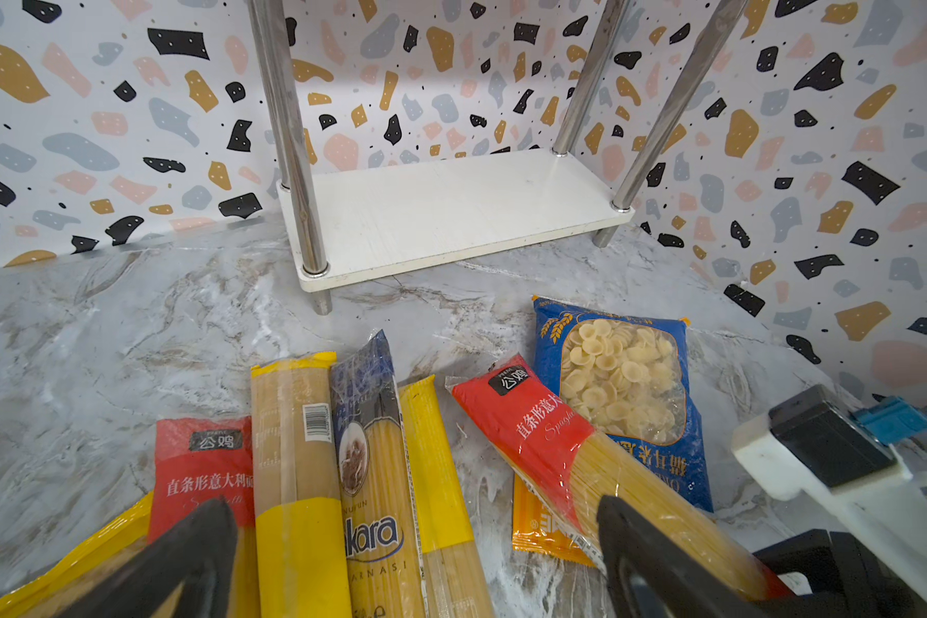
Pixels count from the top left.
- Give the depth of the red pack at <526, 421> relative to the camera. Use inches. Round it.
- From the lens, the red pack at <526, 421> is about 11 inches away.
- sideways offset the red pack at <526, 421> vs gripper
Use inches. Round it.
- Measured sideways from the fingers, the position of the red pack at <526, 421> is 3 inches to the right.
